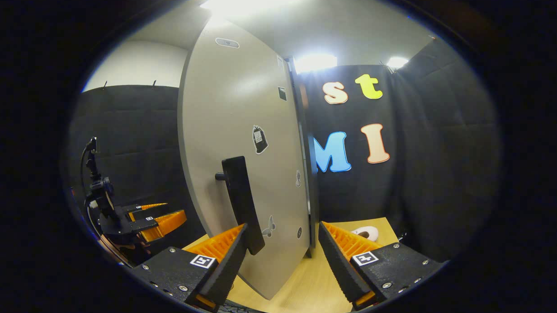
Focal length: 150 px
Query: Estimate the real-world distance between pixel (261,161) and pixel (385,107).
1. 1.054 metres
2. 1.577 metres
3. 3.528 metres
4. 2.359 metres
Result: 1
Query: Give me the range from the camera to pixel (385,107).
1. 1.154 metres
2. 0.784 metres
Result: 2
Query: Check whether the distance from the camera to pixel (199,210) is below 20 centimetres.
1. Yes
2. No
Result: 1
